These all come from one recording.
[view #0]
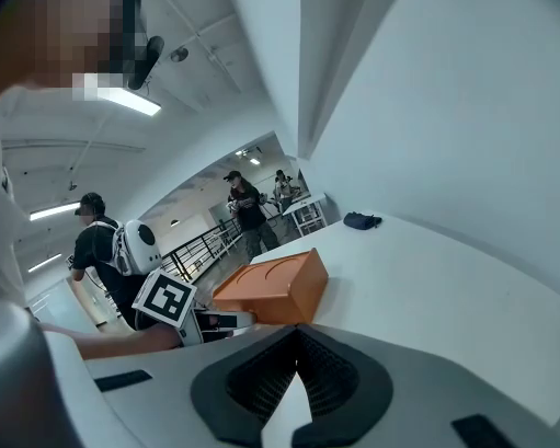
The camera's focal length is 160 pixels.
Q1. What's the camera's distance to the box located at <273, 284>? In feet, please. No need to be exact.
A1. 1

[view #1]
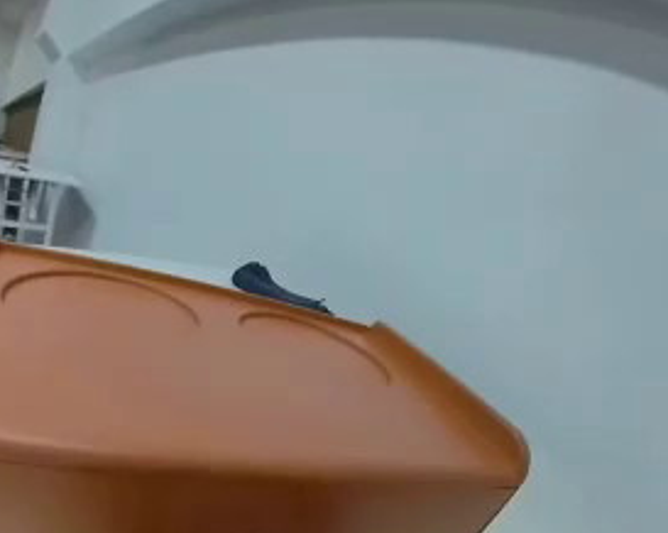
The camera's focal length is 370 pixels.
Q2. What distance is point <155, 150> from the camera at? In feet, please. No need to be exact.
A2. 4

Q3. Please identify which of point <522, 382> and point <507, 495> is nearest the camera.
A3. point <507, 495>

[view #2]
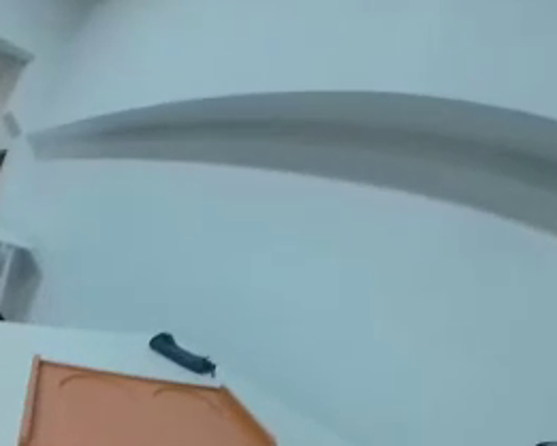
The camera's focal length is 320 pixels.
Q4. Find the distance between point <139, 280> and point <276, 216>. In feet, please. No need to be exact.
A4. 2

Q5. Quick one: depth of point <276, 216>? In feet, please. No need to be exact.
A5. 3

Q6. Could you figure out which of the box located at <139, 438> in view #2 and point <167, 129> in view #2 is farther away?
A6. point <167, 129> in view #2

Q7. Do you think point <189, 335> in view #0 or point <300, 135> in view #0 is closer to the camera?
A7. point <189, 335> in view #0

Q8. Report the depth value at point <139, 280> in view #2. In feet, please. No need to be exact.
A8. 4

